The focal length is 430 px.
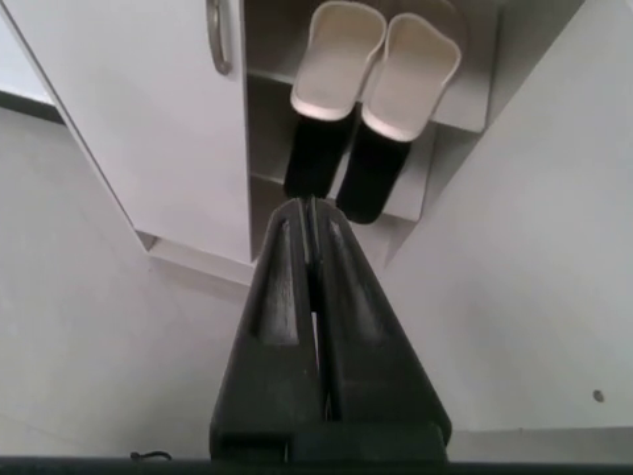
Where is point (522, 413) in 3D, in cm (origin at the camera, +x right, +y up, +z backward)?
(19.1, -16.5, -42.3)

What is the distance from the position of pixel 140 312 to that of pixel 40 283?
26.7 cm

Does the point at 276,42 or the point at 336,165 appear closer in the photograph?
the point at 276,42

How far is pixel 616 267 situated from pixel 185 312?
0.906 meters

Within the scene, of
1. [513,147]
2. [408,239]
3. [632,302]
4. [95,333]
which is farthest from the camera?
[95,333]

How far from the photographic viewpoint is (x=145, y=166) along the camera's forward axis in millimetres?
672

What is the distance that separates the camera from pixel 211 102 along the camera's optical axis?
1.636 feet

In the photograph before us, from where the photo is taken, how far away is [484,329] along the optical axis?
48.4 cm

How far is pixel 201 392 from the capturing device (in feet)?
3.191

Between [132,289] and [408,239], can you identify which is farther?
[132,289]

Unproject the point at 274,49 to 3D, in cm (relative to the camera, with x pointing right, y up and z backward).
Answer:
(-5.3, 23.7, -54.1)

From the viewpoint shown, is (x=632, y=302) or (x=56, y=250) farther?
(x=56, y=250)

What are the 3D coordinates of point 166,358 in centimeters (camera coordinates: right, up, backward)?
(-35.2, -28.3, -99.0)

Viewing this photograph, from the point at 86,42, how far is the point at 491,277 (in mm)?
503

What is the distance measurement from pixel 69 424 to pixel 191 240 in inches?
19.56

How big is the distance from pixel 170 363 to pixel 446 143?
75.7 centimetres

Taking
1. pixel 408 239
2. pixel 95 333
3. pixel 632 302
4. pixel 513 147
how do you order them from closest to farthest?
pixel 632 302 → pixel 513 147 → pixel 408 239 → pixel 95 333

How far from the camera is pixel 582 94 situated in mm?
336

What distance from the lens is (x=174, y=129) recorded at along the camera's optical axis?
22.15 inches

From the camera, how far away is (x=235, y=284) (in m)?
1.080

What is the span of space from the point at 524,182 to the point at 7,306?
1125mm

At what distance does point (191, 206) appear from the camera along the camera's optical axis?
75.6cm

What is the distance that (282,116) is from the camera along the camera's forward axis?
79.3 cm
